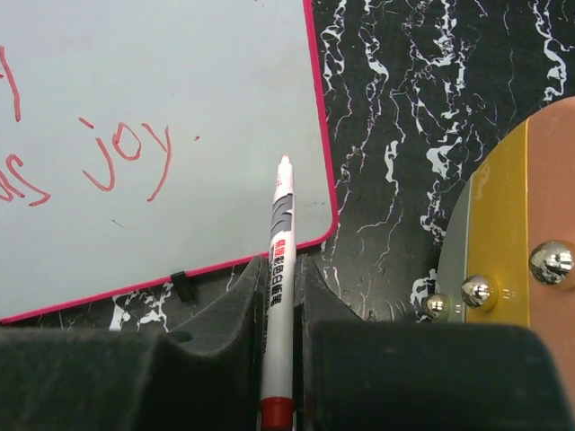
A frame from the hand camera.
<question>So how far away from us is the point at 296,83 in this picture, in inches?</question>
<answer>11.4</answer>
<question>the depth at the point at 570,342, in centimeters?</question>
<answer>15.9</answer>
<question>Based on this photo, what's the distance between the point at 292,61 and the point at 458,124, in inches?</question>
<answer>9.8</answer>
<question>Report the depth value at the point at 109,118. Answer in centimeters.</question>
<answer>28.0</answer>
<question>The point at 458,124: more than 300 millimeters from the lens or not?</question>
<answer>Yes.</answer>
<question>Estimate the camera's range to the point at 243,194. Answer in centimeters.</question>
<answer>32.8</answer>
